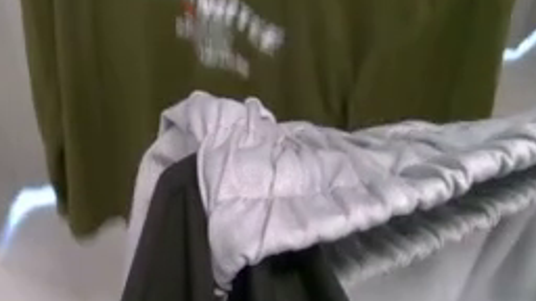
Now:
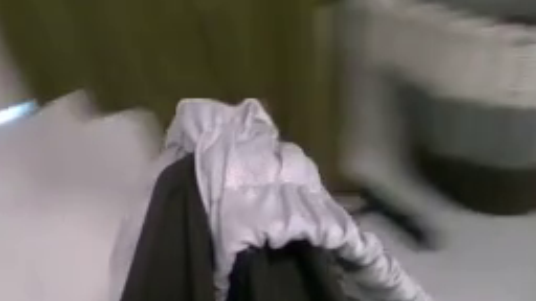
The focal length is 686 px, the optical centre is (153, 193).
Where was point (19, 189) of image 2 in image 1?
[67, 268]
